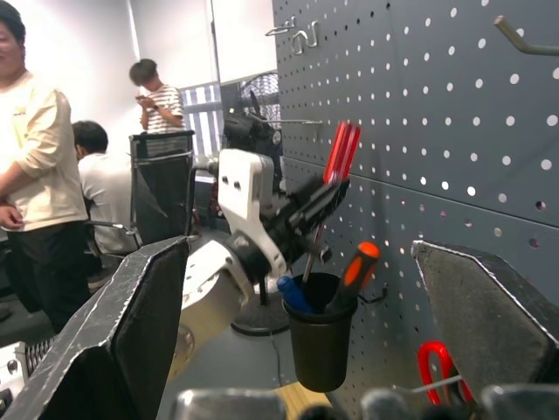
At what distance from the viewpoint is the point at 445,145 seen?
28.1cm

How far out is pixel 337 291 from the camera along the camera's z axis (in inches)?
14.89

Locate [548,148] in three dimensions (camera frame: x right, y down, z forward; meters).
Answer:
(0.167, -0.037, 0.207)

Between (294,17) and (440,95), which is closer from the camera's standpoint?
(440,95)

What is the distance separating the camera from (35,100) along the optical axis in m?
1.168

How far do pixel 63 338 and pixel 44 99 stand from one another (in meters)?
1.409

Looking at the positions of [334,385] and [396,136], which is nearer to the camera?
[396,136]

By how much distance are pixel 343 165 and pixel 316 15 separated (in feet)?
0.684

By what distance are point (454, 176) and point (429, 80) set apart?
8.3cm

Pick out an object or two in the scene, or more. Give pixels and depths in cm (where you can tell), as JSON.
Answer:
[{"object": "black cup", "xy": [320, 341]}, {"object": "orange-and-black screwdriver", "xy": [354, 271], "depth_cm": 36.8}]

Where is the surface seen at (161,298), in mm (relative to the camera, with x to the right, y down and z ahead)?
(-26, 20, 78)

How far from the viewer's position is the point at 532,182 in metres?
0.219

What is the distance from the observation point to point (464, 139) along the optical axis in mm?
262

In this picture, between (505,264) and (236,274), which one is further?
(236,274)

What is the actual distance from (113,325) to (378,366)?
44.1cm

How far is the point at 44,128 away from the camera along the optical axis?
1176 millimetres

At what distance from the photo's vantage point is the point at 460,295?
0.272 ft

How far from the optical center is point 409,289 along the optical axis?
0.352m
